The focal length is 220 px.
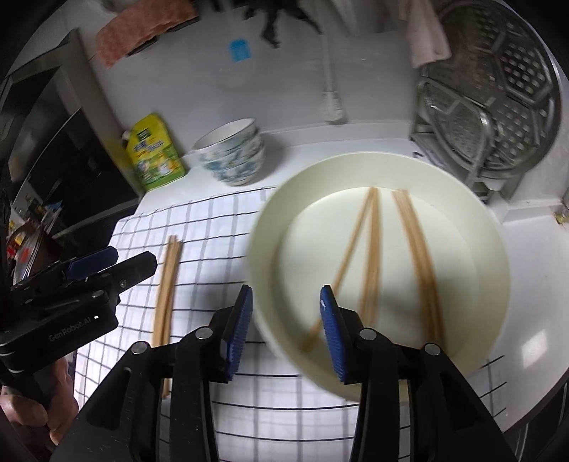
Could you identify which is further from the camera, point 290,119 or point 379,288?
point 290,119

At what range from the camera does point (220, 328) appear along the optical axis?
82 mm

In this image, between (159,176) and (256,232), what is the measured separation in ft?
1.249

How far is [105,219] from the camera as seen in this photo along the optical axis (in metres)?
0.458

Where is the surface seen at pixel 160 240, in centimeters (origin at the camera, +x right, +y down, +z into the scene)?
(-22.6, -0.5, 34.9)

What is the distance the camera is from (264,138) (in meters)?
0.426

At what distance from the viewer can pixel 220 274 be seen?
288 millimetres

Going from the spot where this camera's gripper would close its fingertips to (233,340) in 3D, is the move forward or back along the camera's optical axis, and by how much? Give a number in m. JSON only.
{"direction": "back", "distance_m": 0.054}

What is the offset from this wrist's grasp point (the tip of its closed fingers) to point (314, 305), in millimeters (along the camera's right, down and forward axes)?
(28, 29, 90)

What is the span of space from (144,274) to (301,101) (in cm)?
40.4

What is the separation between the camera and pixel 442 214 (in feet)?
0.814

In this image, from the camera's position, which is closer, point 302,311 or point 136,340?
point 302,311

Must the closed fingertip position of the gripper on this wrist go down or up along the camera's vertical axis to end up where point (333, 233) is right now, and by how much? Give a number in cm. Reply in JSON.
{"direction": "up", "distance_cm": 4.7}

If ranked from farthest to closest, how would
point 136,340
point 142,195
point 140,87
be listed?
point 142,195 → point 140,87 → point 136,340

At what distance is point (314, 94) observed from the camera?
1.162ft

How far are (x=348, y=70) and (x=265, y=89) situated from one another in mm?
165

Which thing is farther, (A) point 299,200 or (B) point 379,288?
(A) point 299,200

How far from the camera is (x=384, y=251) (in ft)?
0.775

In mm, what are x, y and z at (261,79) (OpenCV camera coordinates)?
(-45, -308, 328)

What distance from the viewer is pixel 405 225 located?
25.0 cm

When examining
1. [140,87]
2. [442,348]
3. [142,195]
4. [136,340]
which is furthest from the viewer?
[142,195]

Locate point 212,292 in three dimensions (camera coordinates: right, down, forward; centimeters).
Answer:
(-9.8, 6.6, 27.3)

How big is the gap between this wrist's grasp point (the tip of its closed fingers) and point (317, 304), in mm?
99

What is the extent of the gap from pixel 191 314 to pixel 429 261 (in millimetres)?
306

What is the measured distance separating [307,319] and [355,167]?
0.670ft

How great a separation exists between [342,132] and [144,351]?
0.478 meters

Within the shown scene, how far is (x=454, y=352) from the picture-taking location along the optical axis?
0.153 metres
